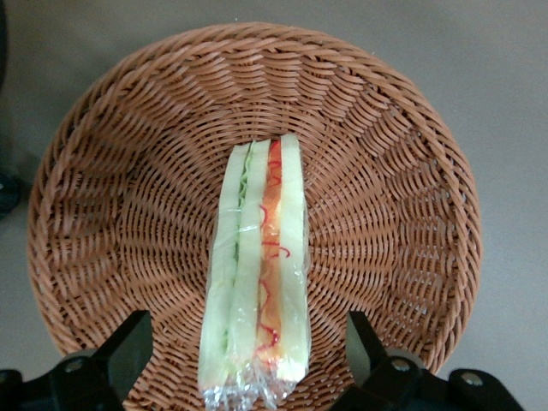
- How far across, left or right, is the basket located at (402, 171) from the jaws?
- 3.9 in to the right
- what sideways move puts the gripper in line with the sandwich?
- 0.1 in to the right
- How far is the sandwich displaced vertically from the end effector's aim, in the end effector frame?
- 0.6 in up
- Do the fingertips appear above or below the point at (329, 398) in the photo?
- above
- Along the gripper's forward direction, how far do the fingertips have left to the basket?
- 3.1 in
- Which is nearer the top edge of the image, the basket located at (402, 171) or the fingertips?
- the basket located at (402, 171)
